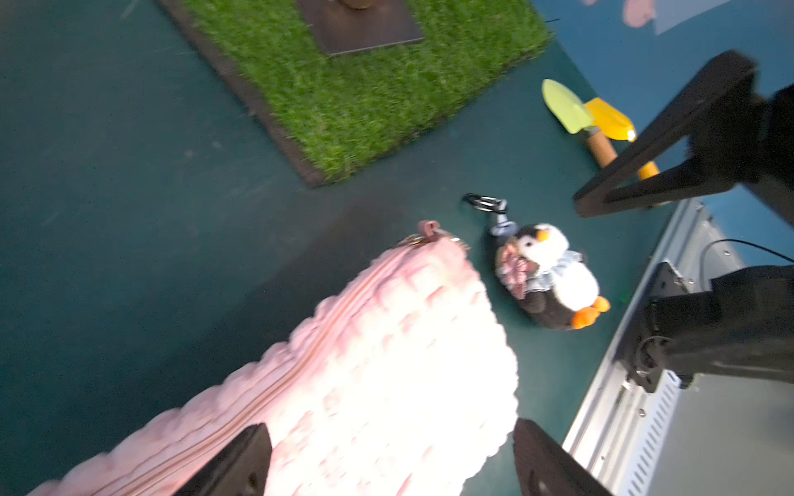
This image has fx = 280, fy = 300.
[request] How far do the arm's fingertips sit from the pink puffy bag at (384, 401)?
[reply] About 3.1 in
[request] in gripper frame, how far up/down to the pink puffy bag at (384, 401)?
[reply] 2.3 in down
